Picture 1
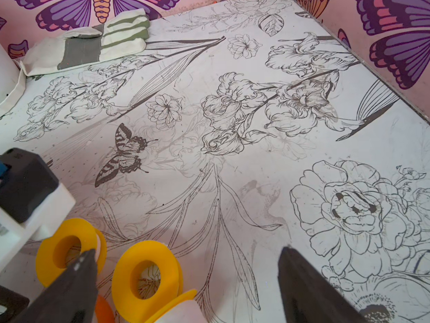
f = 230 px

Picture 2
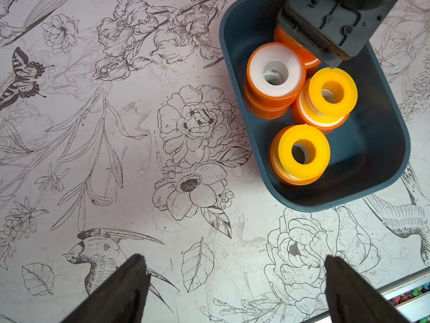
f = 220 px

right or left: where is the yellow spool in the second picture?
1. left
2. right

2. right

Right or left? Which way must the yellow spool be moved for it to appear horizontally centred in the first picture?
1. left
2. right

2. right

